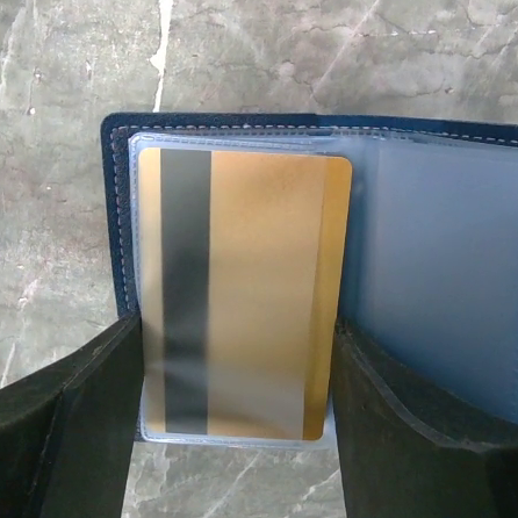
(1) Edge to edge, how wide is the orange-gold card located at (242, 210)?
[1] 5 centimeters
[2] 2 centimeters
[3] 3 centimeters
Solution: 1
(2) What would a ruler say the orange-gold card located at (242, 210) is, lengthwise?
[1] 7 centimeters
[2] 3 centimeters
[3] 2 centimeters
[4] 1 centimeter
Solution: 1
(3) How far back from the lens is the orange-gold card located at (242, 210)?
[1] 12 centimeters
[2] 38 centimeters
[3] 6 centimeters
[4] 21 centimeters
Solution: 1
